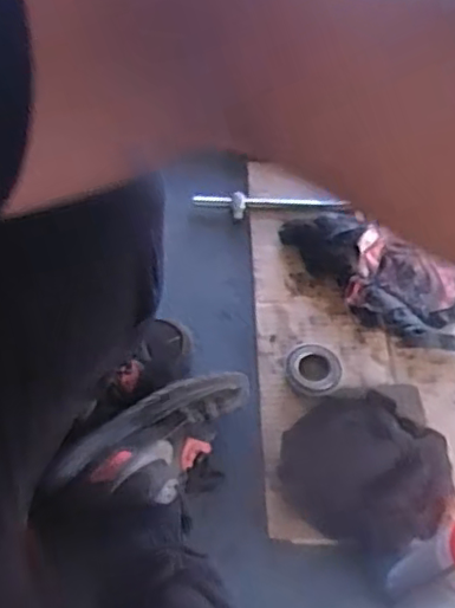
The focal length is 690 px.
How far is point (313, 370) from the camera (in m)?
0.85
